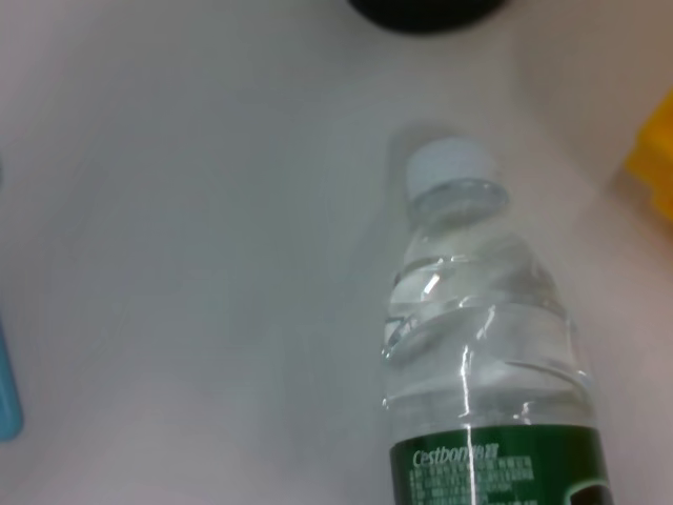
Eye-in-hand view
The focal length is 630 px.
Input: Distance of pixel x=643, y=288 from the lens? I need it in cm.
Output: 22.0 cm
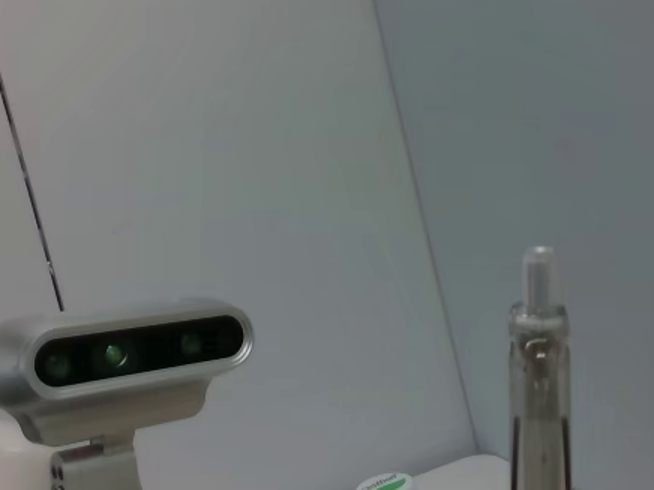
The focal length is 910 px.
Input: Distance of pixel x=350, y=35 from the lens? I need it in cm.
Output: 91.8 cm
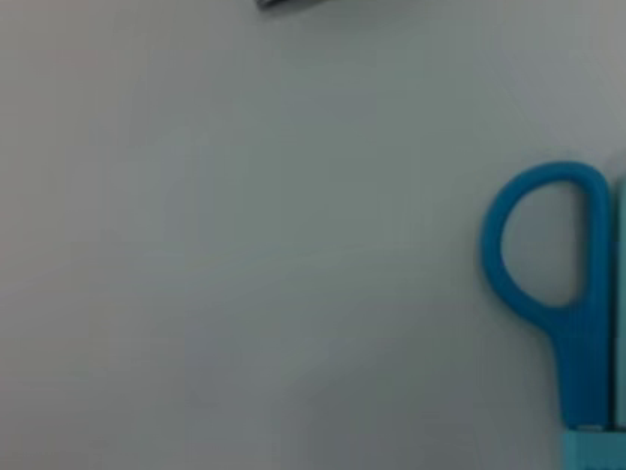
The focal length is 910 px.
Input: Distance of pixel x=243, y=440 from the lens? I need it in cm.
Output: 19.2 cm
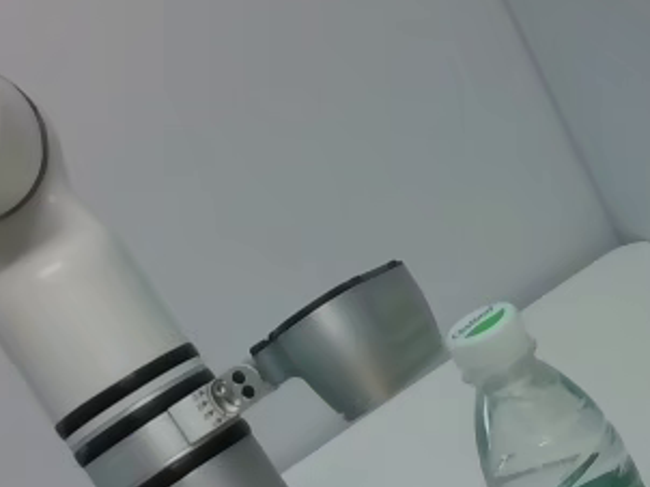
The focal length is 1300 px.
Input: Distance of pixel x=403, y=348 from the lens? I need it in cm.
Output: 47.9 cm
